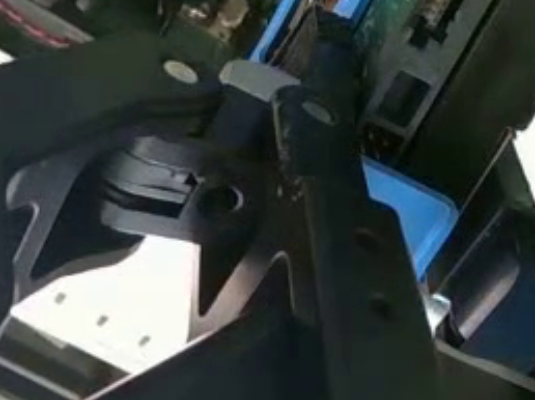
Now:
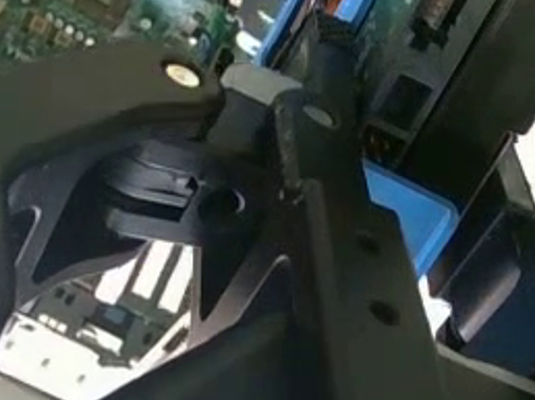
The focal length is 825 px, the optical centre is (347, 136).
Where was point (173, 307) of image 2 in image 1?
hidden
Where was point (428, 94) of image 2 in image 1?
moved
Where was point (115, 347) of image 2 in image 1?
hidden
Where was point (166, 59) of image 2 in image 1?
on the gripper
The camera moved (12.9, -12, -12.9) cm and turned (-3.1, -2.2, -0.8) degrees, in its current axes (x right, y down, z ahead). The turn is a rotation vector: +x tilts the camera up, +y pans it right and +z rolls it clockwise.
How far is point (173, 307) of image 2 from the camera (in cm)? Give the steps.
Match in image 1: hidden, so can't triangulate
Depth ≈ 55.2 cm
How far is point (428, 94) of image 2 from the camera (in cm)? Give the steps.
Match in image 1: it moved, so can't triangulate
Depth ≈ 13.1 cm
